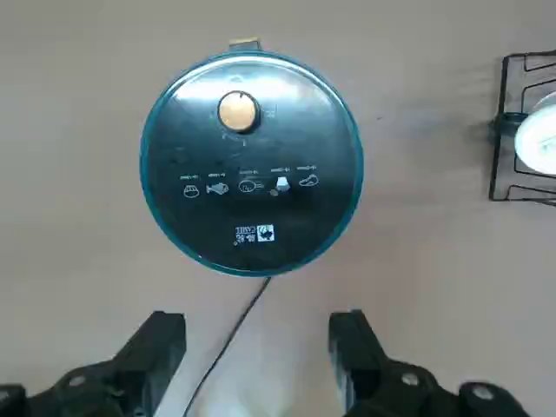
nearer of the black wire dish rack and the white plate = The white plate
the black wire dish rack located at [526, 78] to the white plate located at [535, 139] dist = 6.5 in
